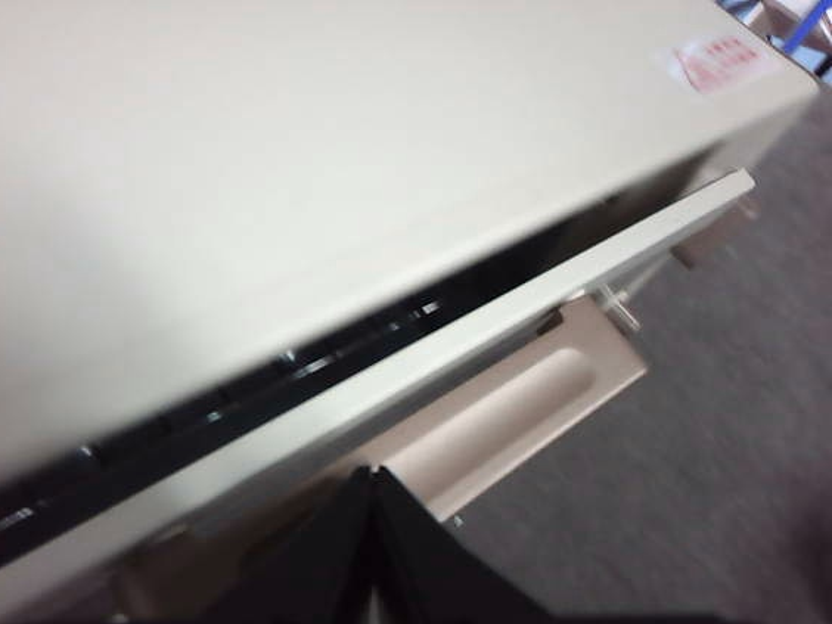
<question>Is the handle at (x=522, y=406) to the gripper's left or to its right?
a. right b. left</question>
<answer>a. right</answer>
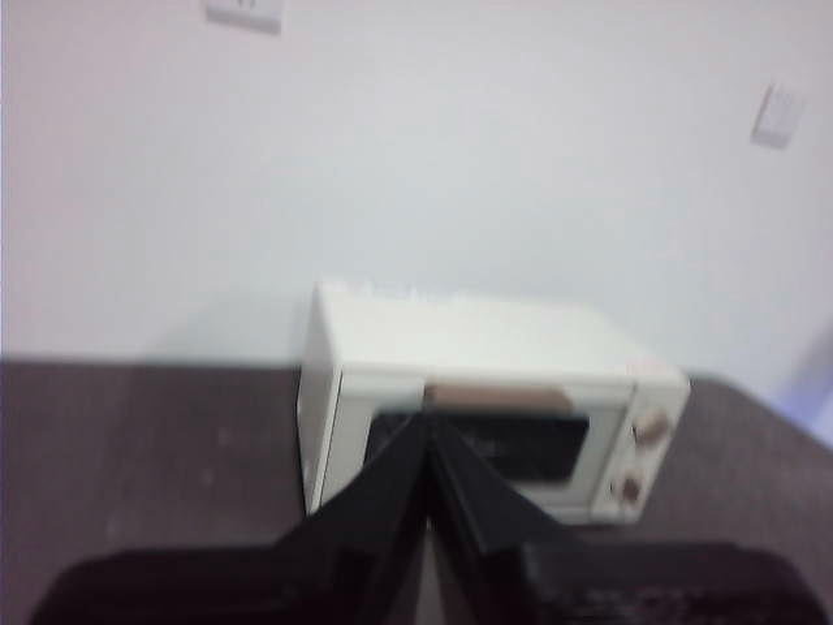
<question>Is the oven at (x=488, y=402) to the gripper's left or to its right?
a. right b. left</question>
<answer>a. right</answer>
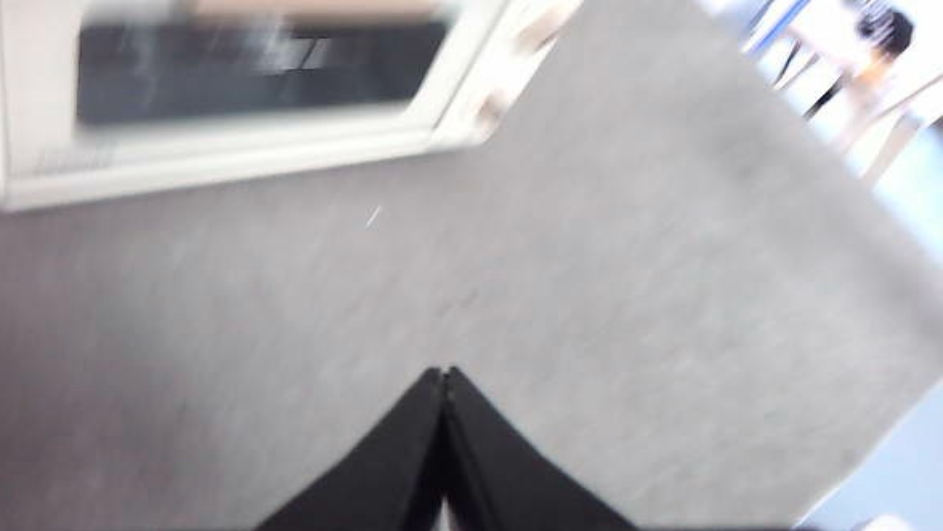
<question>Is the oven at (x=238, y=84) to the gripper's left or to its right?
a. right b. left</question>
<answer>b. left</answer>
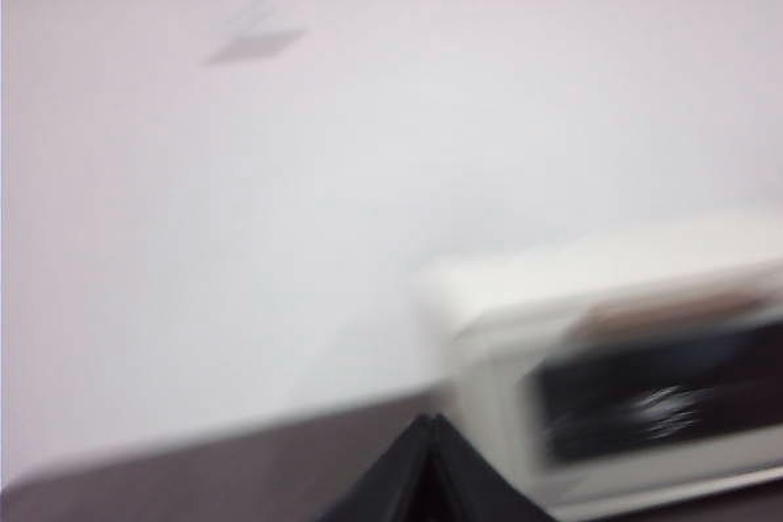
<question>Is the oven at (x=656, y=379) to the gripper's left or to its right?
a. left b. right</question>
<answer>b. right</answer>
